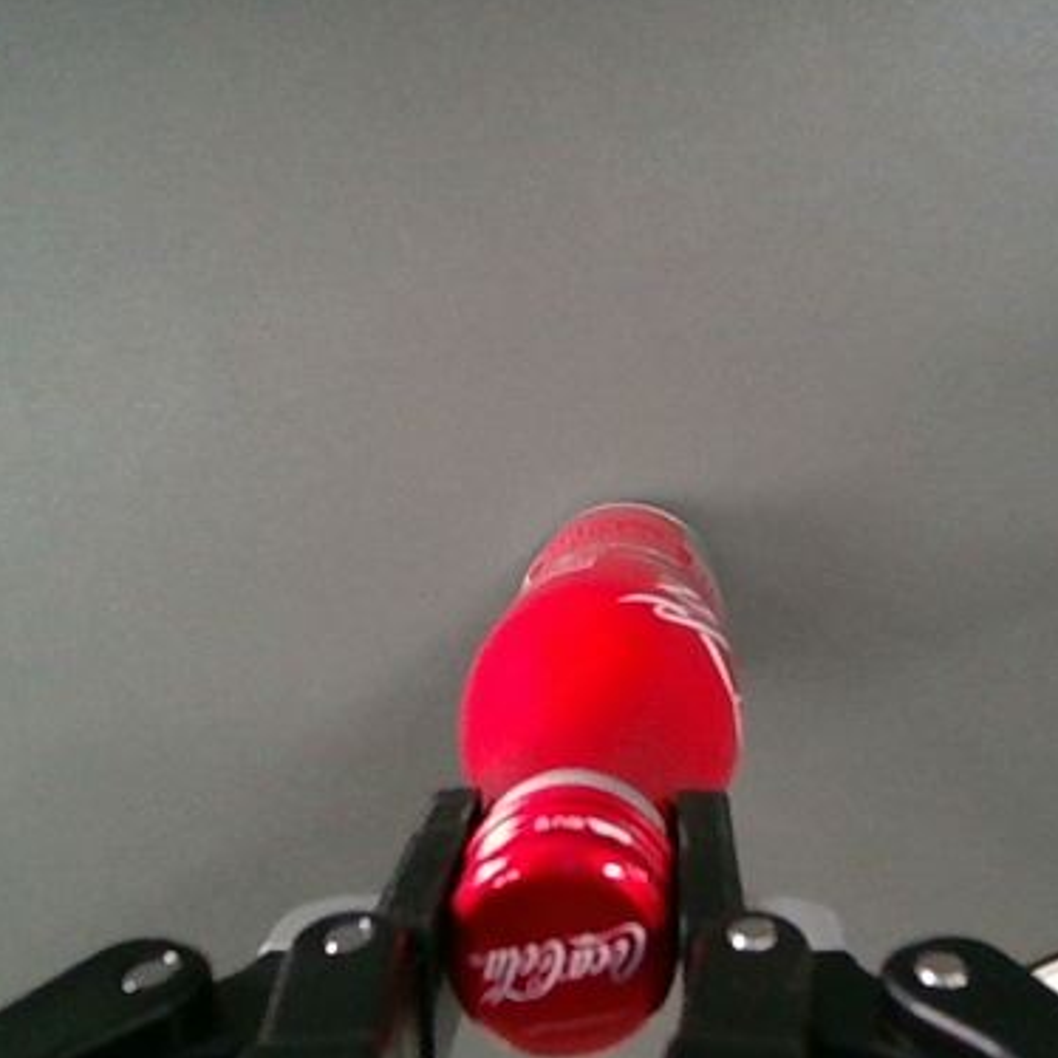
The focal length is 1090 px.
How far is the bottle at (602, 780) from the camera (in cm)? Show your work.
Physical span ≈ 3.9 cm
Endpoints: (464, 774), (722, 786)
Span in the image = sqrt((722 - 464)^2 + (786 - 774)^2) = 258 px
Distance = focal length * physical span / span in the image = 1090 * 3.9 / 258 = 16.5 cm
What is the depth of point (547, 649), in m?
0.176
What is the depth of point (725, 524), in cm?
30.9
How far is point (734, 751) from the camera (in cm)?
17.9
